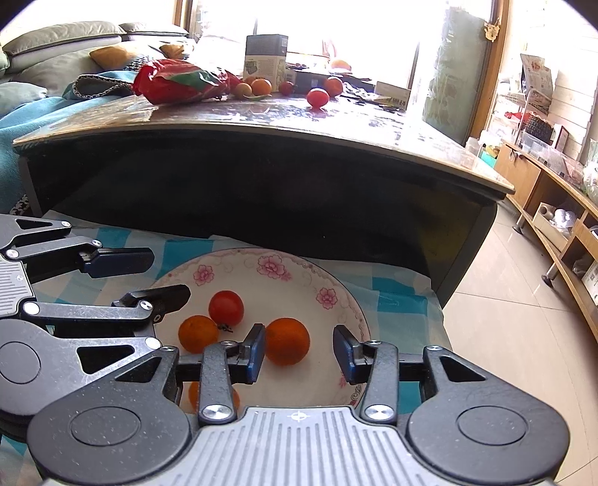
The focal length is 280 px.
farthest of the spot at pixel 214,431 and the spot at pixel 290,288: the spot at pixel 290,288
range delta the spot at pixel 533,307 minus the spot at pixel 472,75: -103.7 centimeters
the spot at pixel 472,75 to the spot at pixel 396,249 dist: 266.5 centimeters
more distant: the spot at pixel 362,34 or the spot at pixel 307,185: the spot at pixel 362,34
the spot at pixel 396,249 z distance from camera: 26.6 centimeters
